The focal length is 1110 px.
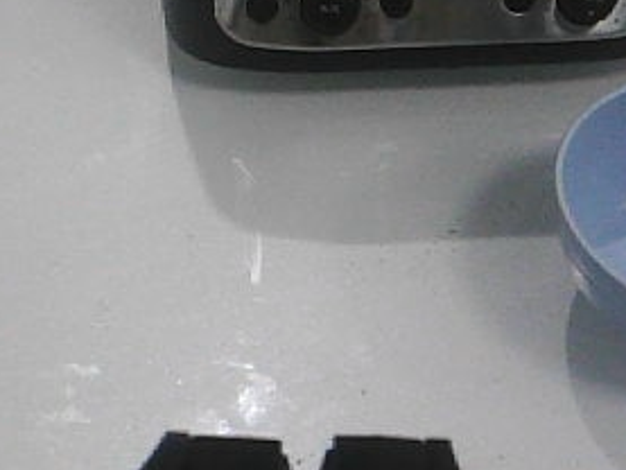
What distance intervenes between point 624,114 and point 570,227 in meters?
0.074

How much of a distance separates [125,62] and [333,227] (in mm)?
149

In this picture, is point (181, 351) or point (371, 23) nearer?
point (181, 351)

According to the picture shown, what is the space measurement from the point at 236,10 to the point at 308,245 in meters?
0.114

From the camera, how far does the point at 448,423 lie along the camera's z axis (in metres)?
0.400

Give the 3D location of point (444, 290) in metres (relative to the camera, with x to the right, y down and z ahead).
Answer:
(0.052, 0.022, 0.443)

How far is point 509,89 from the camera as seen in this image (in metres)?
0.526

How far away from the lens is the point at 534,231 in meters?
0.464

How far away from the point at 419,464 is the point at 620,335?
33.7 centimetres

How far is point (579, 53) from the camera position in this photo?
1.691 ft

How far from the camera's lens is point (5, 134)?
508mm

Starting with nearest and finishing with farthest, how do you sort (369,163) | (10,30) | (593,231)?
(593,231) < (369,163) < (10,30)

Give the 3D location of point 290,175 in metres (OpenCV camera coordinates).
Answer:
(-0.010, -0.026, 0.488)

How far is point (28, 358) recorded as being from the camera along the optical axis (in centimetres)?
42.2

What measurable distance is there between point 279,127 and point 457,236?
0.102 meters

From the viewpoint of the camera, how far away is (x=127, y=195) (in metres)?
0.481

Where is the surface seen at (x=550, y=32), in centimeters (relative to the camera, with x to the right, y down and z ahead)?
(10.7, -9.1, 50.3)

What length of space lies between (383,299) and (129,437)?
0.372 ft

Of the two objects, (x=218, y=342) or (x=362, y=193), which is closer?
(x=218, y=342)

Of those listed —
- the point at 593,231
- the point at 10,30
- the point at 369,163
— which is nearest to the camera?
the point at 593,231

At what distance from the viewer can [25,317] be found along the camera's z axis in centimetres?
43.6

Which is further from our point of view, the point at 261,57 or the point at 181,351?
the point at 261,57

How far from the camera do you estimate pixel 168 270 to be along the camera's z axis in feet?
1.481
